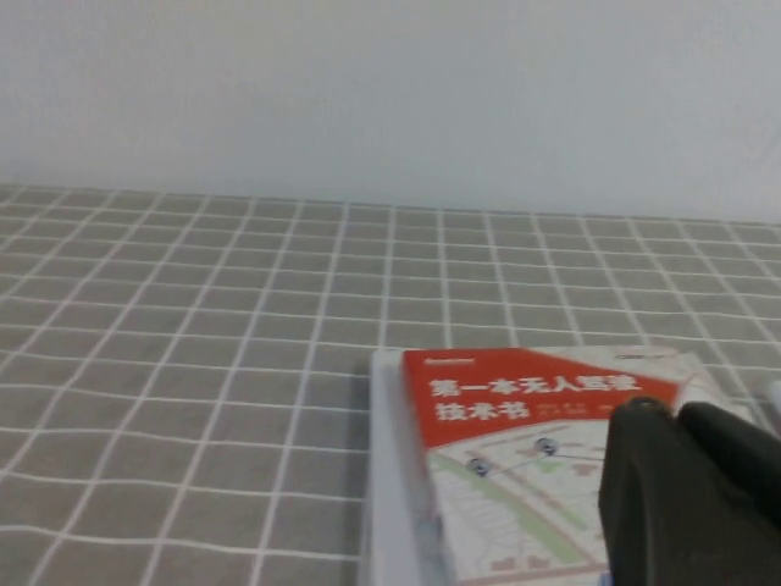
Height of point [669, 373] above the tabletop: 1.5 inches.
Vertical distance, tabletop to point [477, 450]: 1.4 inches.
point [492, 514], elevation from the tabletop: 1.4 inches.
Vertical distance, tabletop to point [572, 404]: 1.4 inches.
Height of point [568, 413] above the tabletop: 1.4 inches.
